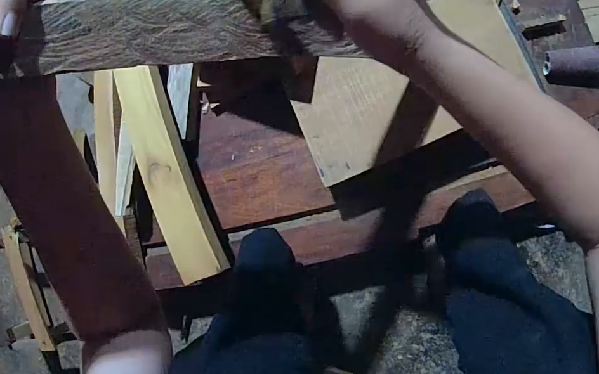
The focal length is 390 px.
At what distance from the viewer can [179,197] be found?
1.602ft

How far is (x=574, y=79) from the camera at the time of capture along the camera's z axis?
461 millimetres

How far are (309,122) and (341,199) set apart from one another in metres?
0.123

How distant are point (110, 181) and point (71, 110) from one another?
0.313m

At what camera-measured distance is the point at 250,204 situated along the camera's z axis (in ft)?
1.805

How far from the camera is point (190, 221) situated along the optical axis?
1.592ft

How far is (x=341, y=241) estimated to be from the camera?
52.4 centimetres

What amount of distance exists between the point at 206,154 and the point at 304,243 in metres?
0.191

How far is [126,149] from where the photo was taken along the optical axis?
52.9 cm

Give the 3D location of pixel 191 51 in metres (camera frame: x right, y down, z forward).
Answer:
(-0.064, -0.075, 0.209)

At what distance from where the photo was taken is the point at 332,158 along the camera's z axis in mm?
469

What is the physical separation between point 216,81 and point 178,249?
24.7 centimetres

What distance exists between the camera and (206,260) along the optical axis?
48.5 centimetres

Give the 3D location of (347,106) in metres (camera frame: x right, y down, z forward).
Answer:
(0.058, -0.099, 0.466)

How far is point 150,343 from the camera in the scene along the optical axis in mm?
270

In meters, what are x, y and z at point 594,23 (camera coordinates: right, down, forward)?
(0.493, -0.267, 0.473)
